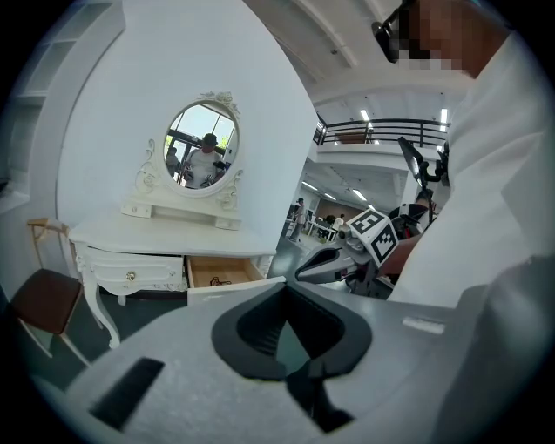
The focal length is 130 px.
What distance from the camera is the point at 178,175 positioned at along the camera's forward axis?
0.73 metres

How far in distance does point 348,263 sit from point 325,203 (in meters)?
5.79

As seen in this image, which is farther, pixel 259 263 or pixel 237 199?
pixel 237 199

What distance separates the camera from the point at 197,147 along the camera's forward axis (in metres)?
0.75

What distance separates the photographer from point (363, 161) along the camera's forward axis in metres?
2.47

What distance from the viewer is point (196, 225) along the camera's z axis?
2.557 feet

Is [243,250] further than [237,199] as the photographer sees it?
No

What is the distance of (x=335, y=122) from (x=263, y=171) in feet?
11.52

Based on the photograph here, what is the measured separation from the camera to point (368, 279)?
8.31 inches

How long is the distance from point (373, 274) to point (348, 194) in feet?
18.36

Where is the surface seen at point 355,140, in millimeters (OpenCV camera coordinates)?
(1997, -2125, 2764)

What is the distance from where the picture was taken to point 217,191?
35.01 inches

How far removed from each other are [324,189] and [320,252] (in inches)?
211.33

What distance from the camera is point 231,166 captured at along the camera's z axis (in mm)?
897

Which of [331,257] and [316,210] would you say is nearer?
[331,257]

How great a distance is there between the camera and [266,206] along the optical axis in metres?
1.22

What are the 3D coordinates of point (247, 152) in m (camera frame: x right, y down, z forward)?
(-0.235, -0.544, 0.949)
